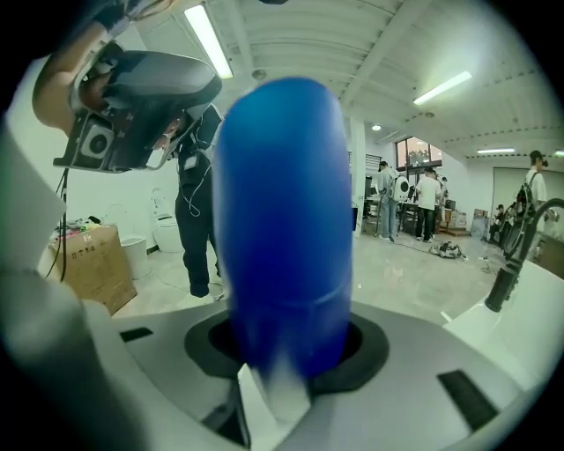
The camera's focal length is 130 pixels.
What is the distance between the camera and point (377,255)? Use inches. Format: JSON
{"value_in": 66.2}

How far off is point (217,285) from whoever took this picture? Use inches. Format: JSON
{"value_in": 43.0}

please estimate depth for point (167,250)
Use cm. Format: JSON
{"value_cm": 166.1}

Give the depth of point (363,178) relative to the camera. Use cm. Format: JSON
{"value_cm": 250.2}

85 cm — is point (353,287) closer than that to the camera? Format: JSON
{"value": false}

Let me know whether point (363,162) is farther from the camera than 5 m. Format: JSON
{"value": false}

